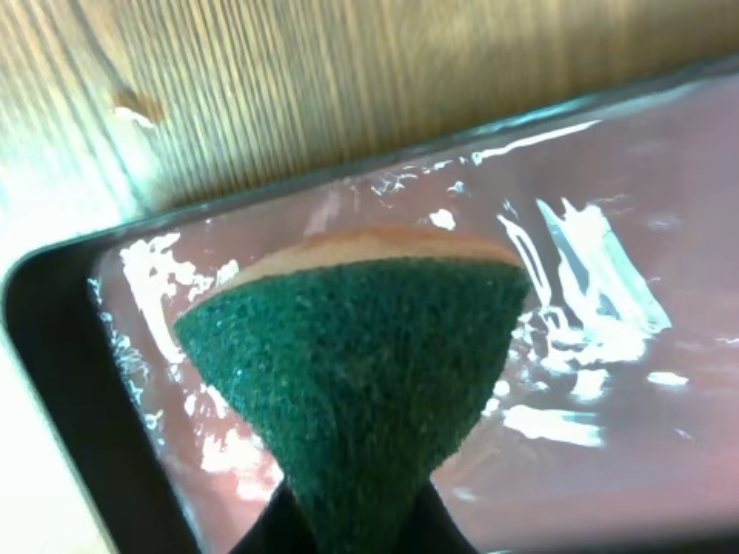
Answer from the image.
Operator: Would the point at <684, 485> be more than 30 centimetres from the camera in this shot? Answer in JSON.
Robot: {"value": false}
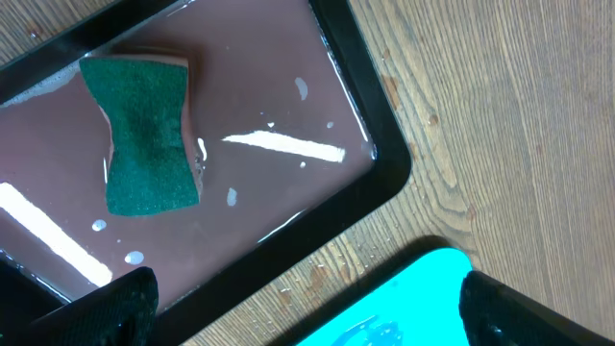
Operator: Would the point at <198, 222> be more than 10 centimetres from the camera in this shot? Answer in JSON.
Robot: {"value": true}
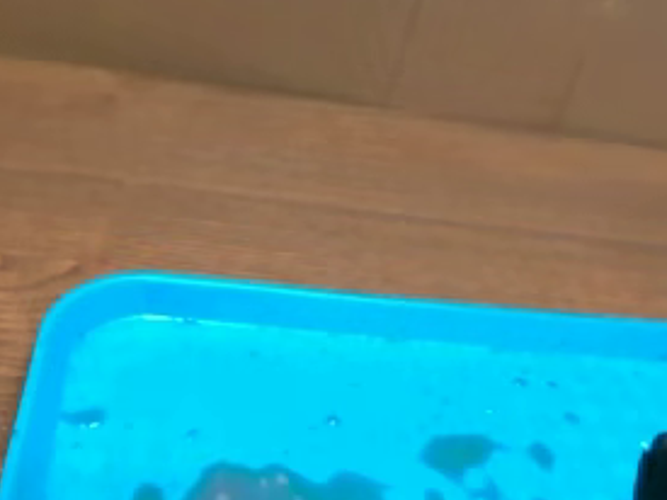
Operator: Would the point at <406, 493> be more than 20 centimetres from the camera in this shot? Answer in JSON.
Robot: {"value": true}
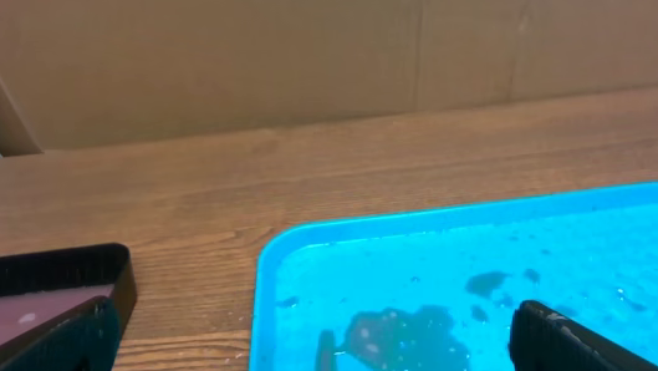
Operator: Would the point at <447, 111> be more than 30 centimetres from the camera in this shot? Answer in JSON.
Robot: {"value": true}
